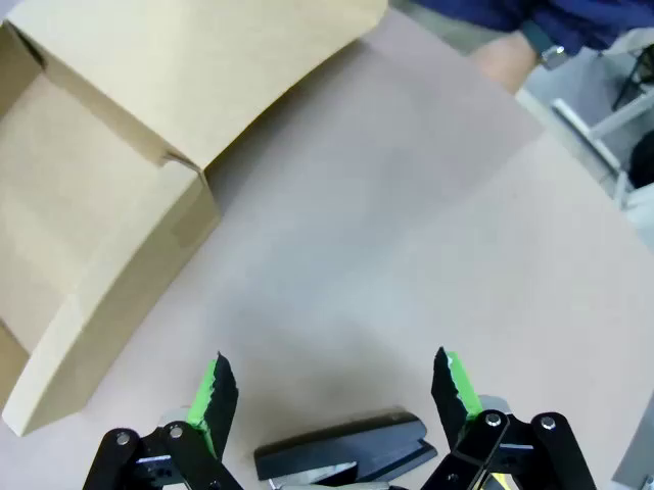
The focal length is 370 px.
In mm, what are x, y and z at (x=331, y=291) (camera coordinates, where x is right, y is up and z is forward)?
(3, -25, 255)

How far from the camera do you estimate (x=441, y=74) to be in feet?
0.99

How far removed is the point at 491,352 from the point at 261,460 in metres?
0.19

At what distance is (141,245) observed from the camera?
0.522 ft

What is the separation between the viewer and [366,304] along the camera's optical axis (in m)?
0.26

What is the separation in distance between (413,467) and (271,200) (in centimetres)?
20.8

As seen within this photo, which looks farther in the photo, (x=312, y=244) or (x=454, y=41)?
(x=454, y=41)

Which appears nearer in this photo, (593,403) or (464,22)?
(593,403)

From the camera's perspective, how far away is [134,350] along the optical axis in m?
0.23

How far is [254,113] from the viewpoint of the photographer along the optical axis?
181mm

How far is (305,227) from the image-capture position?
0.26 meters

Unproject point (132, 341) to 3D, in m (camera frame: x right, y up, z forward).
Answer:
(-0.135, -0.060, 0.229)

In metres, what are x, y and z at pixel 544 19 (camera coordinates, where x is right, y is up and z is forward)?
(0.227, 0.245, 0.284)

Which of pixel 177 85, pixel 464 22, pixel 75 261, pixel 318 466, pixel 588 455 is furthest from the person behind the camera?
pixel 464 22

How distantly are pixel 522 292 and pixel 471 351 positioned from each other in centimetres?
6.8

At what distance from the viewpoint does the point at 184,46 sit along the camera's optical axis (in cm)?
18.4

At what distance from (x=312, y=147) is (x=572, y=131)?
1770 mm

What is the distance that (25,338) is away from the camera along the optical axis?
0.698ft

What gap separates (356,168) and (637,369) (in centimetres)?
36.6

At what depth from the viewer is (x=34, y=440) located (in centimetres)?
20.0

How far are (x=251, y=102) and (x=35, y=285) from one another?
21.3 centimetres

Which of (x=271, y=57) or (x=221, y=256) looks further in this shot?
(x=221, y=256)

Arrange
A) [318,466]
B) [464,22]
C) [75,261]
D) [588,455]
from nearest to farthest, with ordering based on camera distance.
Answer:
[318,466], [75,261], [588,455], [464,22]
